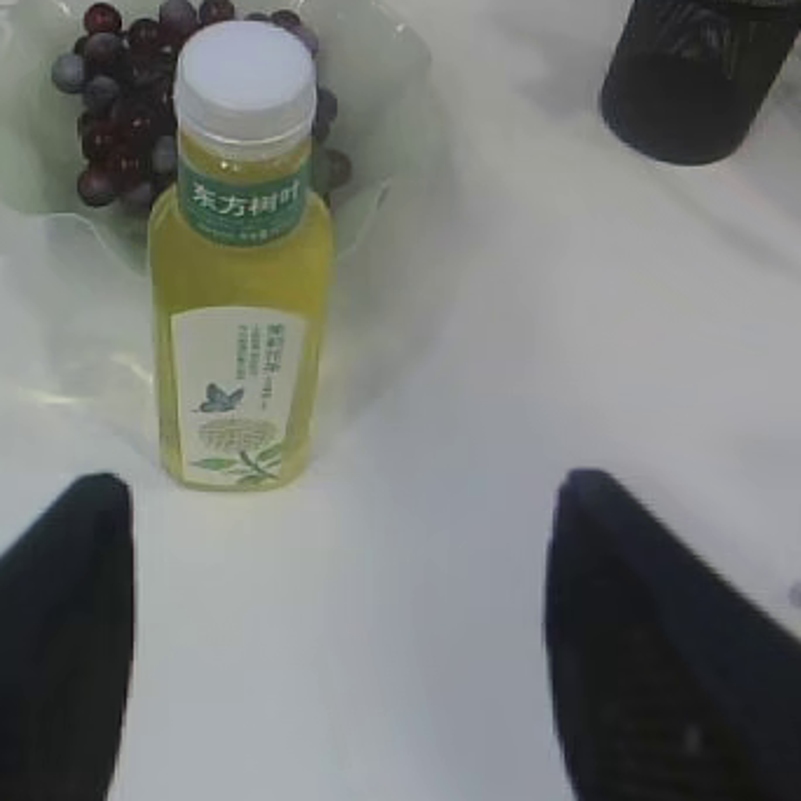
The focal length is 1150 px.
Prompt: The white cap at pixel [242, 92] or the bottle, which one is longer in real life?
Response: The bottle

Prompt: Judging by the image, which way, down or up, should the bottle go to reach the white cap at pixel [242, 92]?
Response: Up

